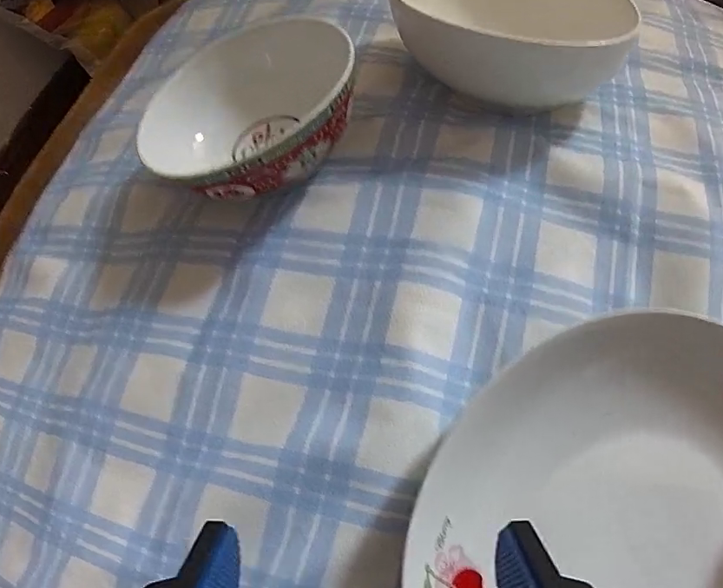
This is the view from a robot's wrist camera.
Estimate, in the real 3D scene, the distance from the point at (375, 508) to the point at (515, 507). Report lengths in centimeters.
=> about 5.2 centimetres
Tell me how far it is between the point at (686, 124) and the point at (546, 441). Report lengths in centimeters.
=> about 20.6 centimetres
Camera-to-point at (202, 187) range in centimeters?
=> about 22.4 centimetres
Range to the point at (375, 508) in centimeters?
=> about 18.5 centimetres
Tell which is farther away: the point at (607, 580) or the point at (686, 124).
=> the point at (686, 124)
